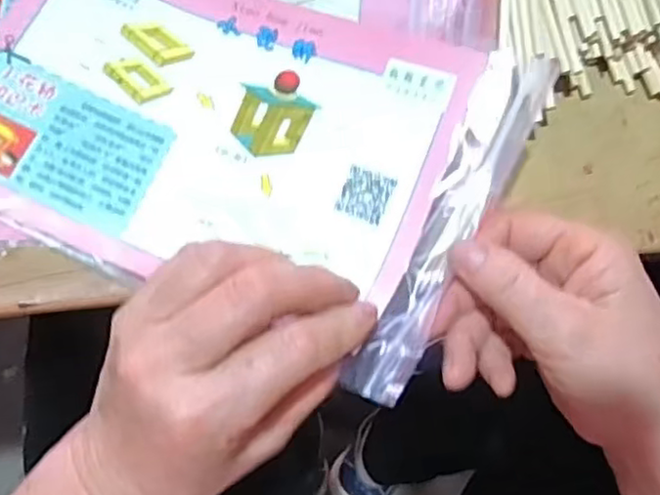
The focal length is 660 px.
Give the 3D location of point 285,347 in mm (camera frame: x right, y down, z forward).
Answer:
(-15, 35, 229)

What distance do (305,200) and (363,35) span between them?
0.263 ft

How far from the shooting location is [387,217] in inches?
11.38

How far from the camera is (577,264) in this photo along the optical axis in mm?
262

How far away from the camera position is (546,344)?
0.818ft

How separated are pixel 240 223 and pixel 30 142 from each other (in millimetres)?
100

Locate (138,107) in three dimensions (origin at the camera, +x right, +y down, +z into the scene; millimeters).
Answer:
(-87, -63, 319)

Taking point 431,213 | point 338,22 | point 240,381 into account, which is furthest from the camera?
point 338,22

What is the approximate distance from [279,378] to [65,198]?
14.2 cm

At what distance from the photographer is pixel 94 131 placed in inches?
12.37

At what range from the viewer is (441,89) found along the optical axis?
28.8cm

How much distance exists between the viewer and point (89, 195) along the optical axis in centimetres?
30.7

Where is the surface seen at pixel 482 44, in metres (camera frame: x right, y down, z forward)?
(0.074, -0.097, 0.326)

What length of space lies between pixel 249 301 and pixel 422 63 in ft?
0.447

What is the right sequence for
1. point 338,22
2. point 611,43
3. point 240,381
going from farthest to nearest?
point 611,43, point 338,22, point 240,381

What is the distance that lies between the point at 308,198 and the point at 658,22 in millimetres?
204

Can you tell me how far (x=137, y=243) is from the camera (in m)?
0.300

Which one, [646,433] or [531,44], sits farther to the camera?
[531,44]

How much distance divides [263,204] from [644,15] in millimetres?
218

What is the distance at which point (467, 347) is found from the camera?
0.280 meters

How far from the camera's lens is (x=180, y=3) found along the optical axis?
0.332 metres

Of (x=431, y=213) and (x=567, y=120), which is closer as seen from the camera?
(x=431, y=213)

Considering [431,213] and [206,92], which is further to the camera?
[206,92]
